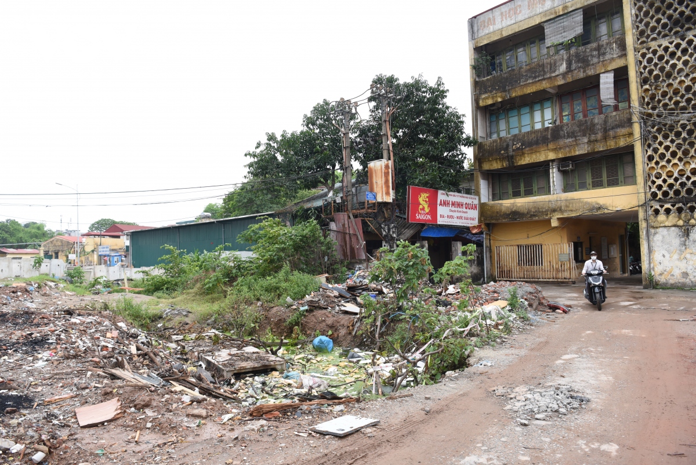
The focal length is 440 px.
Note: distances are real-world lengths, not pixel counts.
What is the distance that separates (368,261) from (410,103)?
7626mm

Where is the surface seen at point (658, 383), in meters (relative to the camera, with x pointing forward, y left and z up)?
(5.38, -3.78, -1.83)

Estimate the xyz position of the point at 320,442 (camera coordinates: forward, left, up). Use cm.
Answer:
(413, 26, -196)

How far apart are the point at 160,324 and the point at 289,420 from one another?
936cm

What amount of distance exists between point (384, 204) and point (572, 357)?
1182 centimetres

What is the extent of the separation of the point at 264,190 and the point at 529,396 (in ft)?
76.0

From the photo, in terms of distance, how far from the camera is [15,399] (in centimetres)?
539

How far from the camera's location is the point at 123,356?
790 cm

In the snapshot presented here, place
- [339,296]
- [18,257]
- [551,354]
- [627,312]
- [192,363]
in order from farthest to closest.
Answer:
[18,257], [339,296], [627,312], [192,363], [551,354]

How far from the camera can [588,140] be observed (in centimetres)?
1772

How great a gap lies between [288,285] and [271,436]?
9.82 meters

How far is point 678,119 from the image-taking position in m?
15.3

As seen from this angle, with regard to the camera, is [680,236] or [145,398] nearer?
[145,398]

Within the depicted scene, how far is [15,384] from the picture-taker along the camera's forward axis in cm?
599

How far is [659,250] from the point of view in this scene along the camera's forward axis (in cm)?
1574

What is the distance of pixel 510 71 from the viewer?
20000 millimetres

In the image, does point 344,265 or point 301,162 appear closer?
point 344,265

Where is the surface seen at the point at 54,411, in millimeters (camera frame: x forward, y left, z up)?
(5238, 3472, -2122)

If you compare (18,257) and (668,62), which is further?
(18,257)

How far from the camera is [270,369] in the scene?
8.40 m

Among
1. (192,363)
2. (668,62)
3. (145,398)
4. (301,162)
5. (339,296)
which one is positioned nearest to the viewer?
(145,398)

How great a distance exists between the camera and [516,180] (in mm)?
20625

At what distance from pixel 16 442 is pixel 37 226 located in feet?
281
